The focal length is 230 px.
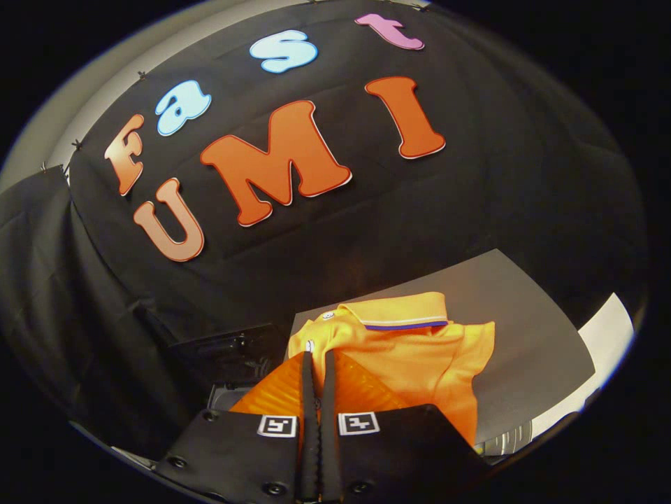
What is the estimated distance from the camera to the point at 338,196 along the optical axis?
2.036ft

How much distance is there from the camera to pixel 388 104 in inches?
19.32

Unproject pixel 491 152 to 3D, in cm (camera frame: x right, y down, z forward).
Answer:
(53.6, -38.3, 54.6)

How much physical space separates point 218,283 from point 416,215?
74.0 centimetres

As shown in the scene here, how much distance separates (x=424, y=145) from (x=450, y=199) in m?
0.206

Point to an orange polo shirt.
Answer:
(423, 351)

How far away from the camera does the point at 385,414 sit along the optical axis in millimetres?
63

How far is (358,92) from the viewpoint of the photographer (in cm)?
47.2

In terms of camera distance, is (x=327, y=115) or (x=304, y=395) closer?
(x=304, y=395)

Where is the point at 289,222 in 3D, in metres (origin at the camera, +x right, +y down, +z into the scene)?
(-0.134, -0.101, 0.652)

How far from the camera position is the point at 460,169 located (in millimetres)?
579

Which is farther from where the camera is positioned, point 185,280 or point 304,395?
point 185,280

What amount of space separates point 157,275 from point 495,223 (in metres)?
1.377

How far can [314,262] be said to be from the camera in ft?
2.343

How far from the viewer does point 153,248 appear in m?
0.680

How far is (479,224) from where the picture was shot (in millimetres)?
662

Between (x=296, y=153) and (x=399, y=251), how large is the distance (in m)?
0.458

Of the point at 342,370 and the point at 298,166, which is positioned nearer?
the point at 342,370
